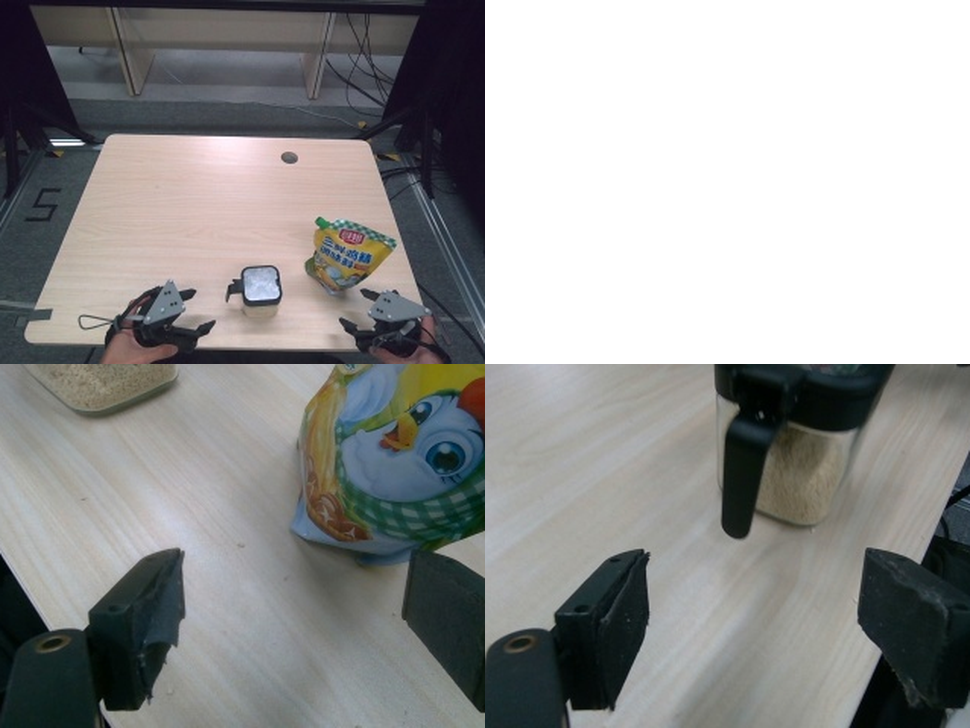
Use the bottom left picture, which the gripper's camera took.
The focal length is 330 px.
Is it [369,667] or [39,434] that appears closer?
[369,667]

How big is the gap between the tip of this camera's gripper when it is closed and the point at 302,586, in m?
0.043

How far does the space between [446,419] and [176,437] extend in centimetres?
13.9

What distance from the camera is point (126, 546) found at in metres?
0.150

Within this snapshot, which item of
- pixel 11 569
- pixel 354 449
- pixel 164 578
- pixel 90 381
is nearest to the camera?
pixel 164 578

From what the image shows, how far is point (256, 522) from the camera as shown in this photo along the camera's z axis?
16.5 centimetres

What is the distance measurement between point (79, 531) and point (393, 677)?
0.497 feet

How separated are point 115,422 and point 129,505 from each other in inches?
2.23

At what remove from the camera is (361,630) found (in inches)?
5.71

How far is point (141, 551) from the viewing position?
15.0 centimetres

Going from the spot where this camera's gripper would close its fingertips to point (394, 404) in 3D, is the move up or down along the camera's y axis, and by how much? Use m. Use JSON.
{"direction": "up", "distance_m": 0.052}

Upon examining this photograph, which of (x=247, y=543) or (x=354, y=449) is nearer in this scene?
(x=354, y=449)

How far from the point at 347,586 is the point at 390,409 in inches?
3.30

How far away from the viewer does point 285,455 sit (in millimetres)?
191

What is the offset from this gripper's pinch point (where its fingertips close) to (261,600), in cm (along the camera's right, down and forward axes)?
(-0.7, 1.5, 3.5)

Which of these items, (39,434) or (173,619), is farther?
(39,434)

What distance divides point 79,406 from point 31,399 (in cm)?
3.1

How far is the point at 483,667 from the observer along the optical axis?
68mm

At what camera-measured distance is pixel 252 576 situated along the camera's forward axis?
15.1 cm

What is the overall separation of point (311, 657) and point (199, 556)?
0.218ft

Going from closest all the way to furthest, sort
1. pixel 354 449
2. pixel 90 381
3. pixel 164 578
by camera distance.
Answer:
1. pixel 164 578
2. pixel 354 449
3. pixel 90 381

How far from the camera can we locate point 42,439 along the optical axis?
0.173m

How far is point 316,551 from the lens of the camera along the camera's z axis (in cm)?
16.2

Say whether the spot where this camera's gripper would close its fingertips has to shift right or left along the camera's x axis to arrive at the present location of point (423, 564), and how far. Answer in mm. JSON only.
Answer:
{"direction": "right", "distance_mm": 34}

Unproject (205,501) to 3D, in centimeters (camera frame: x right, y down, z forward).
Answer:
(-1.8, -2.2, 16.7)

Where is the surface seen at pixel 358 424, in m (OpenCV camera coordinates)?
(0.040, -0.042, 0.111)

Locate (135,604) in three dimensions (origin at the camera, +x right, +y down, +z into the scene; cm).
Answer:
(-2.1, 1.2, 6.6)
